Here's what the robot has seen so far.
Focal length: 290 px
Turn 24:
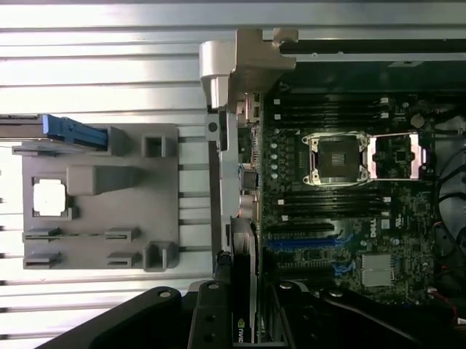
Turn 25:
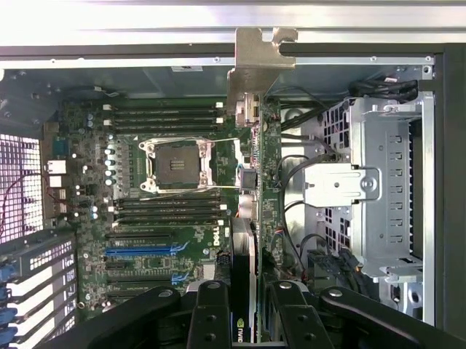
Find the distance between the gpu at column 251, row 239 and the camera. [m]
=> ~0.139 metres.
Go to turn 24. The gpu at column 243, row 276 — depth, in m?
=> ~0.135 metres.
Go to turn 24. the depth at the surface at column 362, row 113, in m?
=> ~0.397 metres.
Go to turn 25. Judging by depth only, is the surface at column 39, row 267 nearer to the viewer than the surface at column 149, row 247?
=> Yes.
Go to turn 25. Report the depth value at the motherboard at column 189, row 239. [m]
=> ~0.396 metres.
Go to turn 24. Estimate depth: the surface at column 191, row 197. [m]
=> ~0.415 metres.
